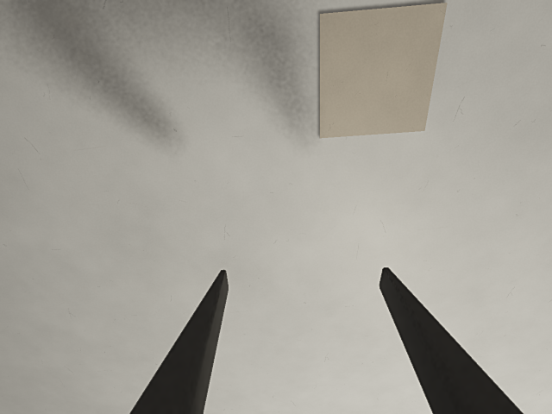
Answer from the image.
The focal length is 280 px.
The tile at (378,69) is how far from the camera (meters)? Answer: The depth is 0.146m.
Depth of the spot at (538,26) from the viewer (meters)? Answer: Roughly 0.138m.
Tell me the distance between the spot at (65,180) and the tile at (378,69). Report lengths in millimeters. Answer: That's roughly 203mm.
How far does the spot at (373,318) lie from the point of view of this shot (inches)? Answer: I'd say 9.3in.
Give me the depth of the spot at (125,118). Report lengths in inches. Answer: I'd say 6.3in.
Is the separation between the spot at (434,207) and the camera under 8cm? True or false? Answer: False
